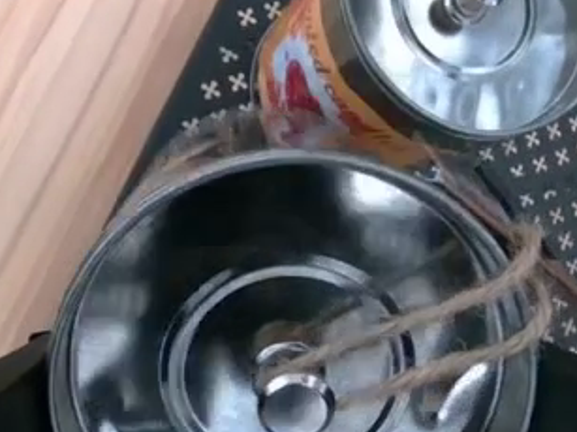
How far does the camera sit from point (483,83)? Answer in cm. 16.2
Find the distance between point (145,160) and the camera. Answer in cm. 22.0
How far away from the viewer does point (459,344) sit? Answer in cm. 9.6
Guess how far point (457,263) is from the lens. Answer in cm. 9.4
